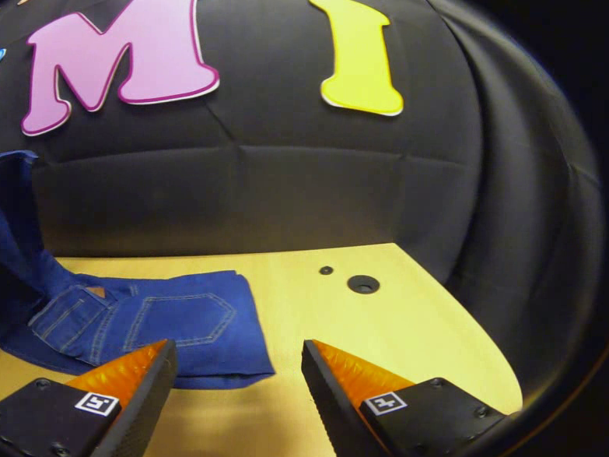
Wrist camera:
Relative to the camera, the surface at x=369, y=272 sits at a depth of 17 inches.
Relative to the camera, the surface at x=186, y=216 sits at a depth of 16 inches.
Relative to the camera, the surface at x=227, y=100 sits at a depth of 12 inches.
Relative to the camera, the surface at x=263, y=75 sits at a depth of 12 inches.
